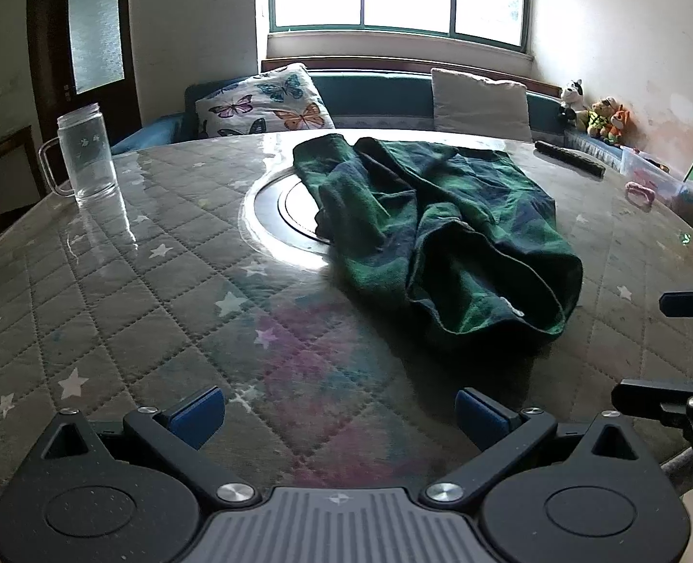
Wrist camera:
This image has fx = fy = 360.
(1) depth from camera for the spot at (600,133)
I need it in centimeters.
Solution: 158.7 centimeters.
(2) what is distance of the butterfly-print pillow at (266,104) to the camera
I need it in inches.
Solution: 61.5 inches.
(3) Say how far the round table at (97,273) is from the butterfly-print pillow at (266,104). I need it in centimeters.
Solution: 154.1 centimeters.
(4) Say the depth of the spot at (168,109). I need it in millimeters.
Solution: 1837 millimeters.
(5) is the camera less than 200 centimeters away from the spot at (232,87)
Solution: Yes.
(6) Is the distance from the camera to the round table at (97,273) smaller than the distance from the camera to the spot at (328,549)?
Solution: No.
